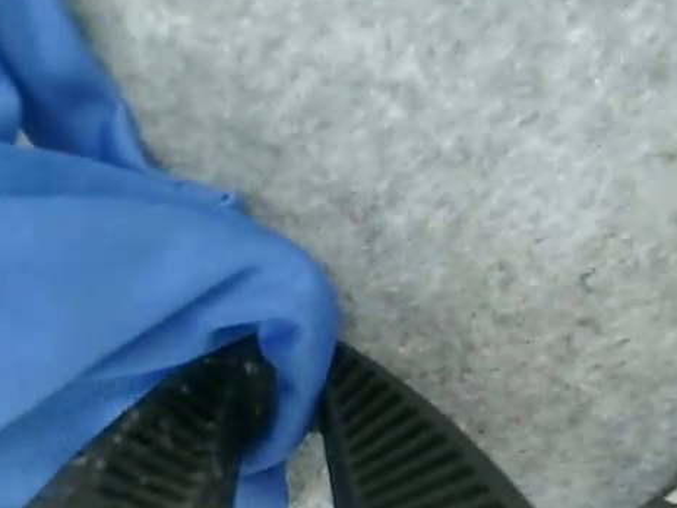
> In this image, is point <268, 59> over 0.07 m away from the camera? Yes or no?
yes
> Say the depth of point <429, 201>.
0.111 m
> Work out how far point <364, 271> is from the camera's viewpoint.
0.115 m
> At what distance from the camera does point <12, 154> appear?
0.093 m
